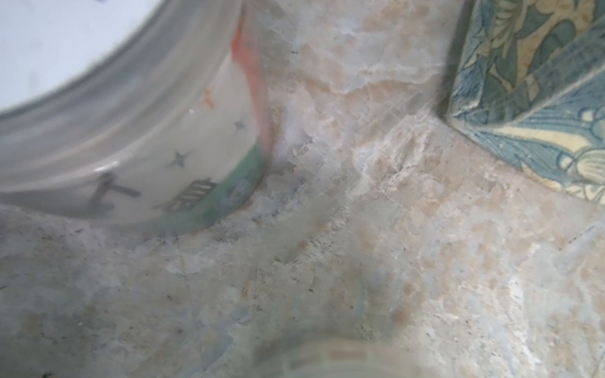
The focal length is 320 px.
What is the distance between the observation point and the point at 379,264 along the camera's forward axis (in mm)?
128

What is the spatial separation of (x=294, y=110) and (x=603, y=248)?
6.12 inches

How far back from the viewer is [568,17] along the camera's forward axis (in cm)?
9.8

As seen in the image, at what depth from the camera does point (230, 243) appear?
129 mm

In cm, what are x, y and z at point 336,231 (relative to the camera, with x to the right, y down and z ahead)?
(1.5, 1.7, 13.1)

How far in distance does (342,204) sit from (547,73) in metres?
0.084

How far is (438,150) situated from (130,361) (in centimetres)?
14.7

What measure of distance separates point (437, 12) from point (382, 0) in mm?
27

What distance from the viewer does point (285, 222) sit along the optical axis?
13.1 centimetres

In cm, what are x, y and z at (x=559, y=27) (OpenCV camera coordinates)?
(8.5, -5.0, 10.1)

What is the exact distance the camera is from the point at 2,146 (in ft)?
0.164

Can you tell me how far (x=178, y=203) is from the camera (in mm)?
94

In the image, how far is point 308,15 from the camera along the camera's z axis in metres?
0.154

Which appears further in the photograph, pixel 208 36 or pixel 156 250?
pixel 156 250

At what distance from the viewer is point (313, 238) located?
130 mm

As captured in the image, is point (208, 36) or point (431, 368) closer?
point (208, 36)

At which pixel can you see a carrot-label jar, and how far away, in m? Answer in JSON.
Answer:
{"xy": [40, 61], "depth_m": 0.050}

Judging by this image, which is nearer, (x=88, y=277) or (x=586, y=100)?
(x=586, y=100)
